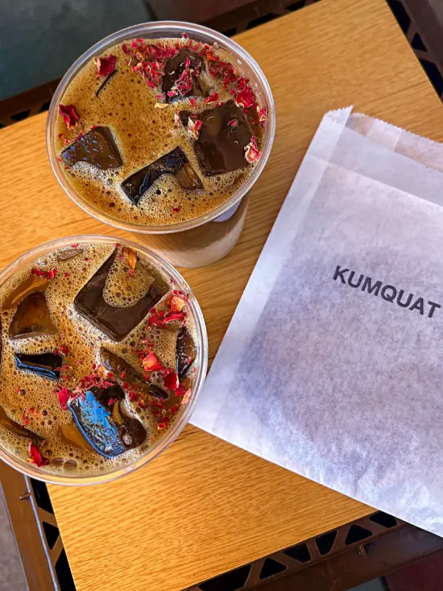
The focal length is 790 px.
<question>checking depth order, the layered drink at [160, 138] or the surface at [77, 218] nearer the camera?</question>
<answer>the layered drink at [160, 138]</answer>
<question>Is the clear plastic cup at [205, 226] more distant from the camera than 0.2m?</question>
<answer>yes</answer>
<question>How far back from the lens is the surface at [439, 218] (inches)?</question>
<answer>roughly 15.1in</answer>
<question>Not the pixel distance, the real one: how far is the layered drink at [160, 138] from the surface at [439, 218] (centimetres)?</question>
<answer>roughly 14.3cm</answer>
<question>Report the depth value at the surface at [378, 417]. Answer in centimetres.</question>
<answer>roughly 37.7cm</answer>
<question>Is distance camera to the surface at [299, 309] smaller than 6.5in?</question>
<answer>no</answer>
